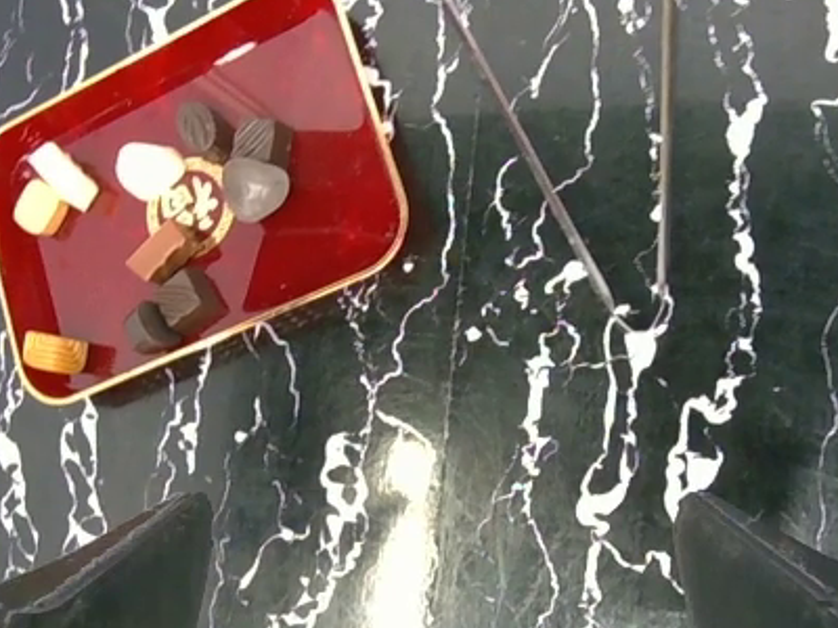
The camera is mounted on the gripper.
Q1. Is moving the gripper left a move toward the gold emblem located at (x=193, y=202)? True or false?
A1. true

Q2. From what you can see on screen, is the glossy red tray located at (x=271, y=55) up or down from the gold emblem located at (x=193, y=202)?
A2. up

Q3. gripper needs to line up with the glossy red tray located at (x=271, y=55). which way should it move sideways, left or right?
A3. left

